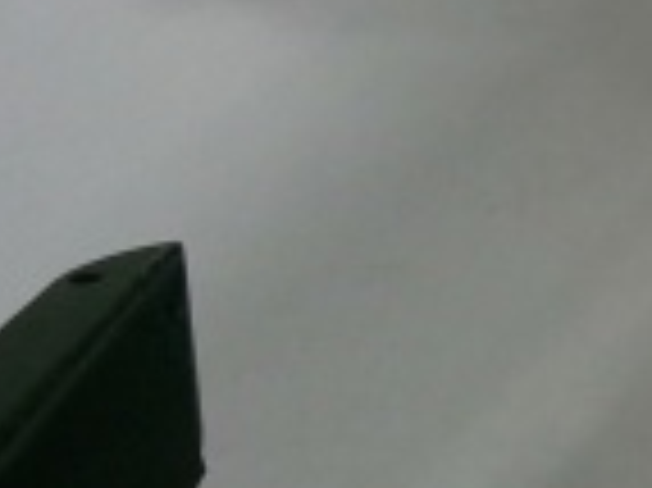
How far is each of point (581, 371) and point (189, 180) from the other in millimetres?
87

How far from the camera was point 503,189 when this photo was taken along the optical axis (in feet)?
0.603

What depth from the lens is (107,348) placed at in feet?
0.274

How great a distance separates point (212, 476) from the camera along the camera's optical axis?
167 millimetres

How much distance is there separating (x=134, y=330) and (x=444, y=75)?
12.8cm

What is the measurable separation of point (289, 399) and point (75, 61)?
0.328ft

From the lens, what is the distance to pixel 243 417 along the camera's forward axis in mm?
171

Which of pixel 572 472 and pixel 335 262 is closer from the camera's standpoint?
pixel 572 472

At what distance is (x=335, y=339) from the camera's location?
0.175 meters

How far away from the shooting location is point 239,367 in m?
0.177

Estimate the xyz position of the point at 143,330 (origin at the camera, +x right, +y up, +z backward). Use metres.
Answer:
(-0.015, -0.008, -0.090)

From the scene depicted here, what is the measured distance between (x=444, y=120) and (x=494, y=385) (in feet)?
0.192

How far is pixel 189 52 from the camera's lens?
0.222 m

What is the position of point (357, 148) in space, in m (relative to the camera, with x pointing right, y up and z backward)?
(0.007, 0.019, -0.197)

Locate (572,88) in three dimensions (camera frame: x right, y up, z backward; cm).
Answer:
(5.0, 3.1, -19.3)

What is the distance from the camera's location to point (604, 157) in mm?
182

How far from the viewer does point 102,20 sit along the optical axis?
9.19 inches

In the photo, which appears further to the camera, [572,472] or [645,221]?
[645,221]

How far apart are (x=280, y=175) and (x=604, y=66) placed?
0.225ft

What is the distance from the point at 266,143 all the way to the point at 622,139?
71 mm
